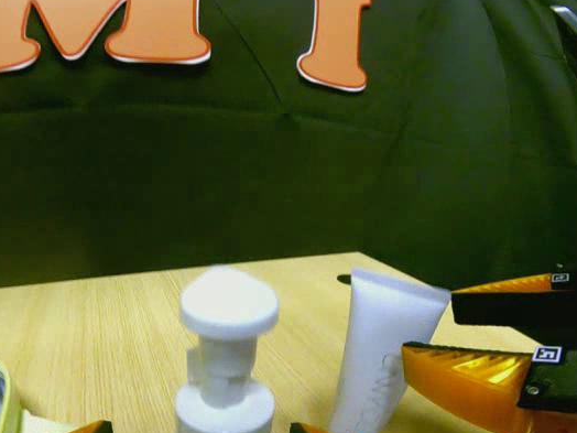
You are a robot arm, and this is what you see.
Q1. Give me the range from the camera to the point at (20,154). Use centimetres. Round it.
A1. 41 cm.

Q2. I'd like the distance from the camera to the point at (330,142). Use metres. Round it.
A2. 0.68 m.

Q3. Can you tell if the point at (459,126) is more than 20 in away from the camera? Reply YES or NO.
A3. YES.

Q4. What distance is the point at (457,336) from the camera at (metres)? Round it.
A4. 0.48 m.

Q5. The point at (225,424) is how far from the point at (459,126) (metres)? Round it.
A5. 0.97 m.

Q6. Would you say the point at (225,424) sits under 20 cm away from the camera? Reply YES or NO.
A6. YES.

